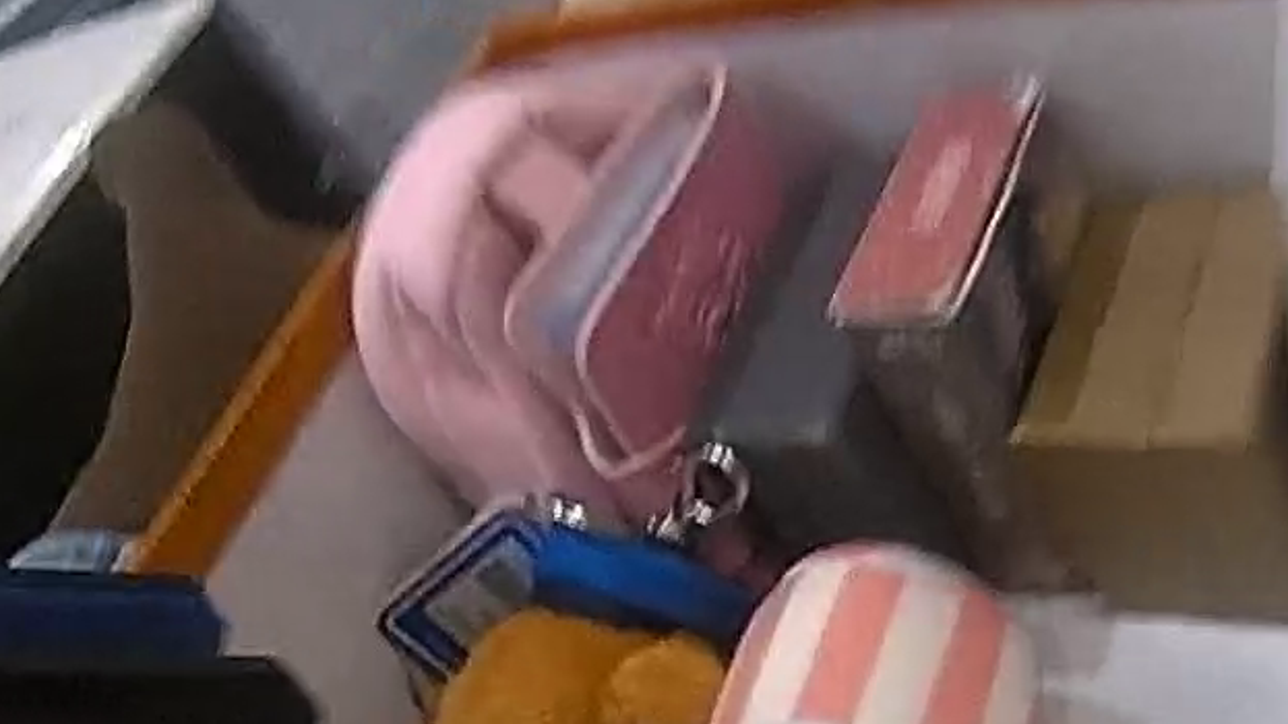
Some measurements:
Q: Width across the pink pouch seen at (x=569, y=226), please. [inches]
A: about 2.7 in
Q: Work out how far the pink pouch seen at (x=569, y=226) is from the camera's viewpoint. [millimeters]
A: about 271 mm
